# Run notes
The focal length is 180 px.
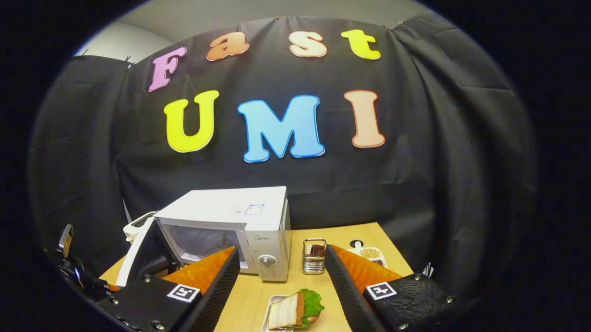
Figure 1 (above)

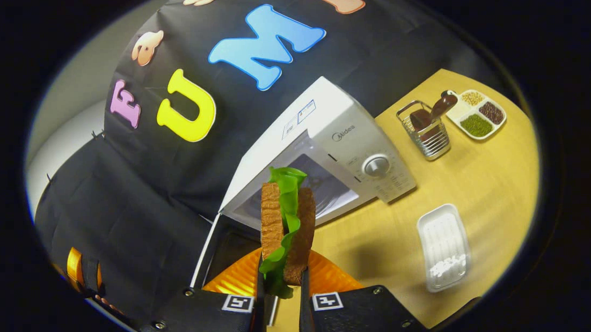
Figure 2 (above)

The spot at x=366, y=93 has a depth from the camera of 480mm.
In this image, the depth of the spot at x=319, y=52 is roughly 417mm.
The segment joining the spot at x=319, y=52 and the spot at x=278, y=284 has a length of 598mm.
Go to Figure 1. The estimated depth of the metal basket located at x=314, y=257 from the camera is 431mm.
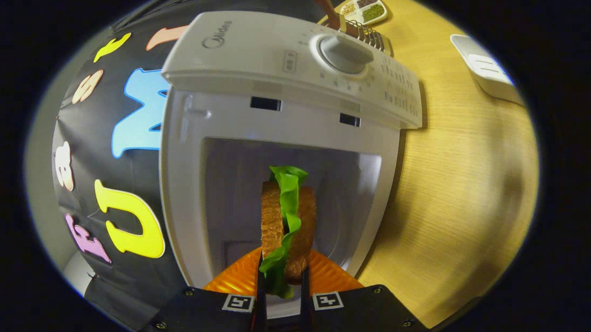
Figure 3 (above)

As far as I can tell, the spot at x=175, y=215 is 92mm from the camera.
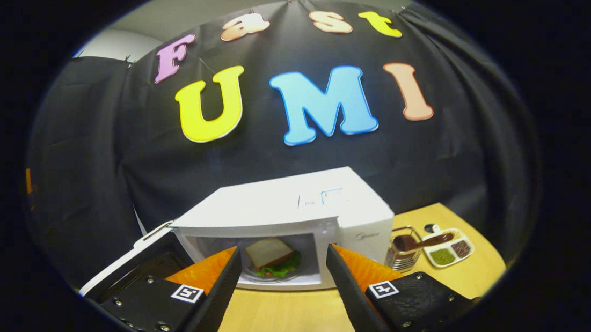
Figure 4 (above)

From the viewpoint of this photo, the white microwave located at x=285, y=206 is 303mm away.
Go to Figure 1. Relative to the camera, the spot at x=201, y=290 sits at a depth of 59mm.
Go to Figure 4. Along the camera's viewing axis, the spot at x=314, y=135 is 547mm out.
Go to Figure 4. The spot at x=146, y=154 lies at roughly 534mm from the camera.
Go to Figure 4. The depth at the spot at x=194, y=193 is 558mm.
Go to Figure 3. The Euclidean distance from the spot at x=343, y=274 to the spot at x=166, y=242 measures 515mm.
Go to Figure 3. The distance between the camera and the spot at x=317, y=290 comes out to 67mm.
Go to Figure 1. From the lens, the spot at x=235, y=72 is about 629mm away.
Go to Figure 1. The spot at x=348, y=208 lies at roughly 720mm from the camera.
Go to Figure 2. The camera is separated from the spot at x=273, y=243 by 100mm.
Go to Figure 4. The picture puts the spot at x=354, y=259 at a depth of 110mm.
